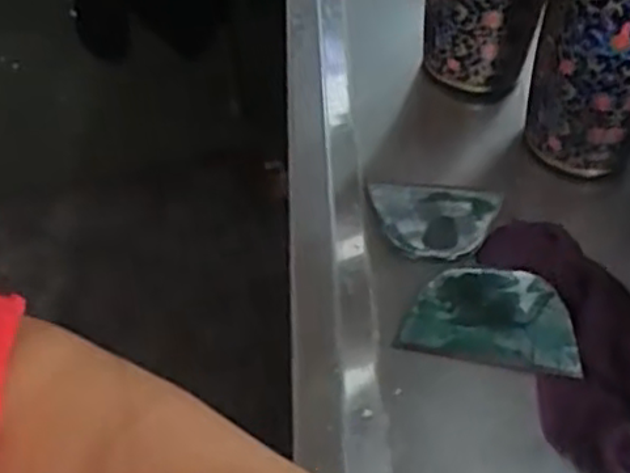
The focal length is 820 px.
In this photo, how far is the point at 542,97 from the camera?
1.620ft

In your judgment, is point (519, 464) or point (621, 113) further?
point (621, 113)

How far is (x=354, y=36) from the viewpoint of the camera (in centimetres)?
65.9

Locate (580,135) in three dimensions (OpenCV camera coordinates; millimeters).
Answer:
(165, -63, 492)

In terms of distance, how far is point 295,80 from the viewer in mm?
667

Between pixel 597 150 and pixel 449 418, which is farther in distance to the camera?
pixel 597 150

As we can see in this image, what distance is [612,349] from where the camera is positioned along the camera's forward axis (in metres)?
0.42

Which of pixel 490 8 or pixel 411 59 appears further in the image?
pixel 411 59

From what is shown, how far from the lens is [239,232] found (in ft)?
3.96

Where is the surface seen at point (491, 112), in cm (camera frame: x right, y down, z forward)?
(12.6, -8.9, 57.3)

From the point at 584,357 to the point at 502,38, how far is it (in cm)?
22.3

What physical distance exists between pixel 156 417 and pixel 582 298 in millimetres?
251

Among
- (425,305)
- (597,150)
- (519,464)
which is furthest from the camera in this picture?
(597,150)

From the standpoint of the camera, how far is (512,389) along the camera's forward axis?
41.9 centimetres

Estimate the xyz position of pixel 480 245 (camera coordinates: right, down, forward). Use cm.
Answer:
(9.7, 0.5, 47.3)

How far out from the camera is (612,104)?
468mm

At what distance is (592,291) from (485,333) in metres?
0.06

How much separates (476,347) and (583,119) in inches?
6.30

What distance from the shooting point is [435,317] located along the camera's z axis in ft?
1.44

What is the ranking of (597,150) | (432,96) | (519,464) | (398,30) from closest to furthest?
1. (519,464)
2. (597,150)
3. (432,96)
4. (398,30)

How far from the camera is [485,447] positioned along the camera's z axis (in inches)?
15.84

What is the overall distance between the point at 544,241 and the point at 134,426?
0.28 meters

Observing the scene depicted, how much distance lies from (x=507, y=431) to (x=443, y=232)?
12.4cm
